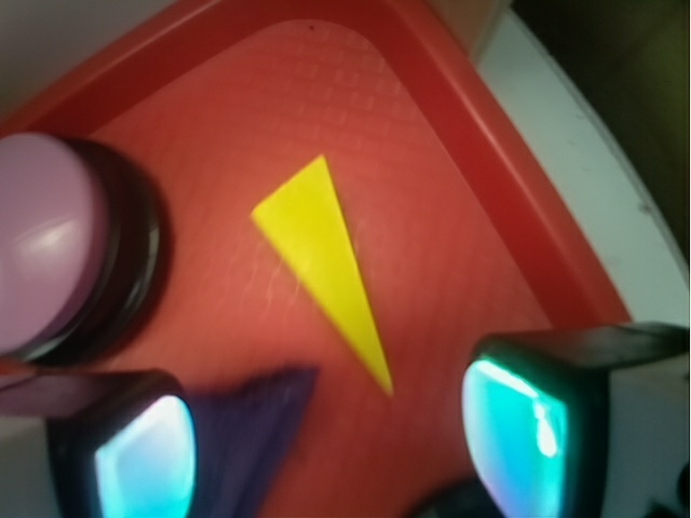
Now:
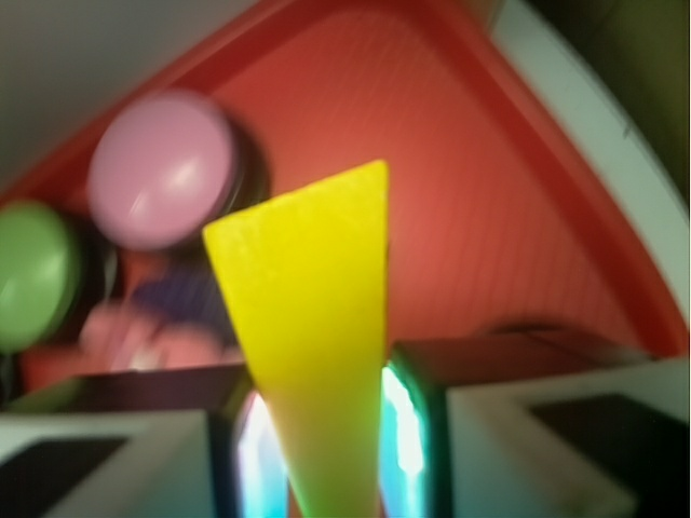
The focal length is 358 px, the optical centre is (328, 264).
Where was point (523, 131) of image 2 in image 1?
[513, 199]
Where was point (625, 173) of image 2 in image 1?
[640, 259]
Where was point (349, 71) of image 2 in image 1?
[289, 100]
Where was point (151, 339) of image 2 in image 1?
out of view
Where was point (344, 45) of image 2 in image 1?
[286, 65]
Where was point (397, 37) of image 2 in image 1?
[356, 58]
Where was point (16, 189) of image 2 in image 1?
out of view
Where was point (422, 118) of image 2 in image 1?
[381, 170]
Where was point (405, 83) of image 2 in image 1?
[361, 122]
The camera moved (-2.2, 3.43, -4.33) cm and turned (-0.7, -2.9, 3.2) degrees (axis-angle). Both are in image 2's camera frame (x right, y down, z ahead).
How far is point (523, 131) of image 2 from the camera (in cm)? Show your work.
In image 1: (513, 199)
Lens distortion: too large to triangulate
Depth ≈ 16.0 cm
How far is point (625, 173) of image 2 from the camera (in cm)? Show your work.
In image 1: (640, 259)
Lens distortion: too large to triangulate
Depth ≈ 16.0 cm
